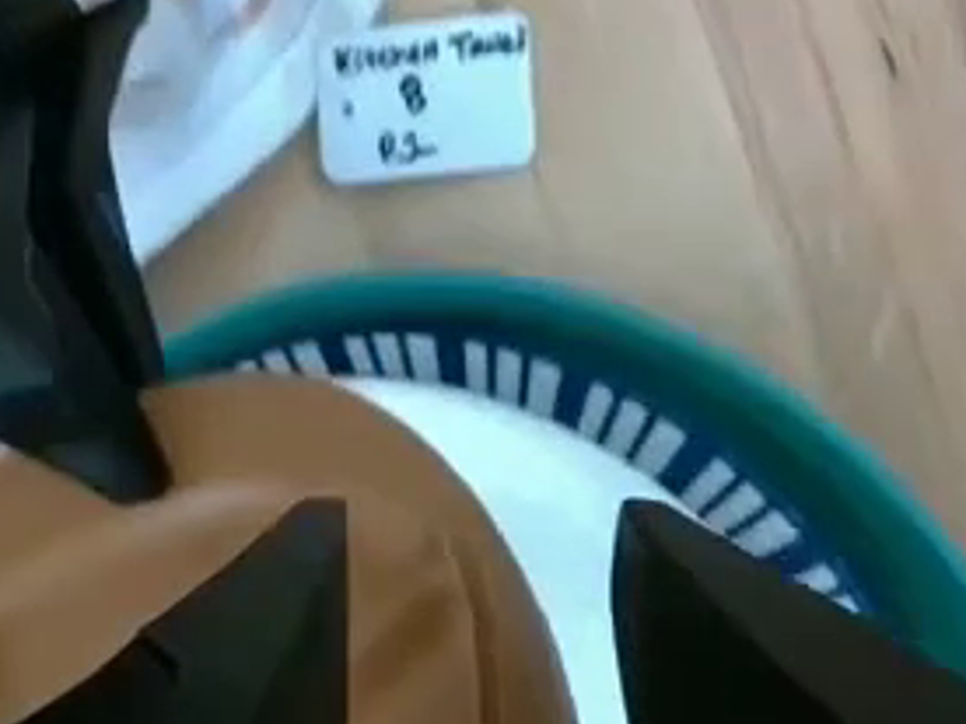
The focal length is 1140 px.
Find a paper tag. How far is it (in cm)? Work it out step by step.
Location: (421, 82)
Edges: (319, 109), (528, 88)
Size in the image = √((528 − 319)² + (109 − 88)²) = 210 px
Physical size ≈ 4.9 cm
Depth = focal length × physical size / size in the image = 1140 × 4.9 / 210 = 26.6 cm
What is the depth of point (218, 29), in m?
0.245
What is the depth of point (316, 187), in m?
0.273
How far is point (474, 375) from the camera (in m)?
0.228
